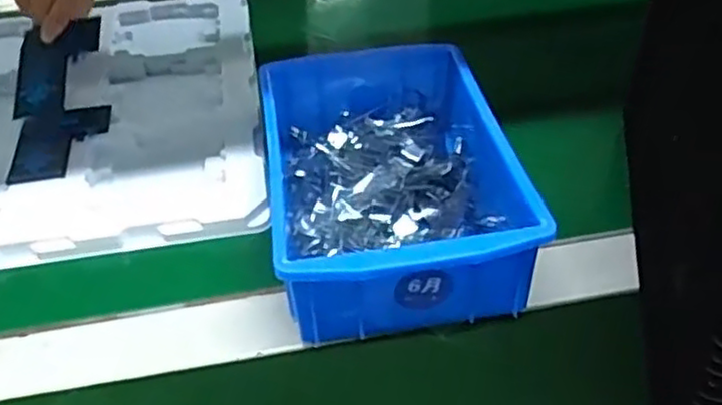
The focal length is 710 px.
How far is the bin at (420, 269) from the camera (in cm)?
41.7
